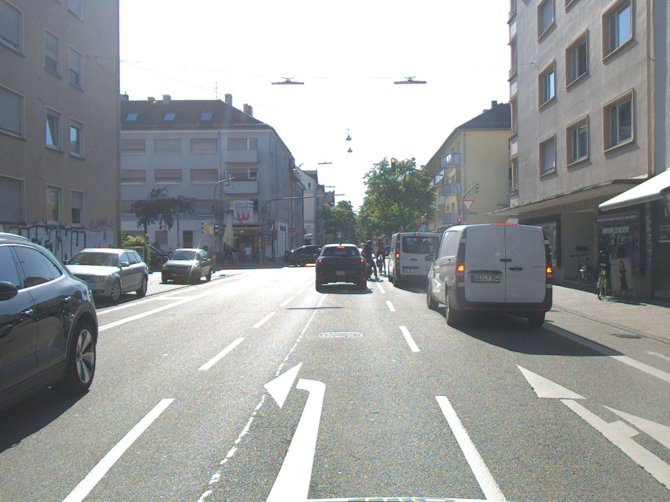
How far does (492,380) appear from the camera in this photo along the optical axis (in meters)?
7.58

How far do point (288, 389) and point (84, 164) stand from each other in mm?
24331

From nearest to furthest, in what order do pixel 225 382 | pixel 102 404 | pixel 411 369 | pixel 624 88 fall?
1. pixel 102 404
2. pixel 225 382
3. pixel 411 369
4. pixel 624 88

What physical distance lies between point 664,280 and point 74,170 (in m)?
22.2

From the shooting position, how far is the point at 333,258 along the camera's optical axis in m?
23.0

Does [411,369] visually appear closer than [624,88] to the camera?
Yes

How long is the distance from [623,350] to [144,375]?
6740 millimetres

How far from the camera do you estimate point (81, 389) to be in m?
7.53

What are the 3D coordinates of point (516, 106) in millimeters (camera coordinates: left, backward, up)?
(-8730, -32025, 6613)

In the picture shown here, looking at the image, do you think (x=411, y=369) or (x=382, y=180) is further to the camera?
(x=382, y=180)

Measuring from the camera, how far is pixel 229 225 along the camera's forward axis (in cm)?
6123

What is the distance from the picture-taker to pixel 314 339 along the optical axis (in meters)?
10.9

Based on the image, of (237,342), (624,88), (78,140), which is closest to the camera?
(237,342)

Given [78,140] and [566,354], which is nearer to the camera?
[566,354]

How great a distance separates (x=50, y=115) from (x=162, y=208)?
106 ft

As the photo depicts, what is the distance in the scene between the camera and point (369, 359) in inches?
348

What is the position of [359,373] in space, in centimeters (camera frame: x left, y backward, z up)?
(-29, -803, -139)

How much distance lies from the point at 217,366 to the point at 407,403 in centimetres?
305

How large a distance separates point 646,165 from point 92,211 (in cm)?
2218

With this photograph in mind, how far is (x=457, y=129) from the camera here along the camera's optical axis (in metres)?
64.4

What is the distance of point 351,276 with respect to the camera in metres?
22.9

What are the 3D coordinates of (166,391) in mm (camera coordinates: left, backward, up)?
(1787, -7269, -1420)

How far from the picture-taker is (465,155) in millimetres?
65021
